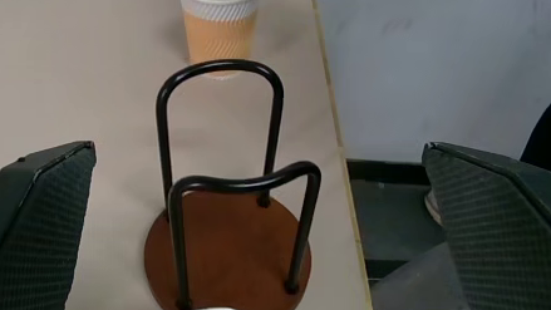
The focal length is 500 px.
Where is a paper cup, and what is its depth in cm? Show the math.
Location: (231, 4)
Endpoints: (184, 14), (256, 7)
Size in pixels = √((256 - 184)² + (14 - 7)²) = 72 px
Physical size ≈ 6.2 cm
Distance from the camera = focal length × physical size / size in pixels = 500 × 6.2 / 72 = 43.1 cm
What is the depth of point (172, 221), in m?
0.228
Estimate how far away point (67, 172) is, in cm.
8.6
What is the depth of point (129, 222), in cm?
33.4
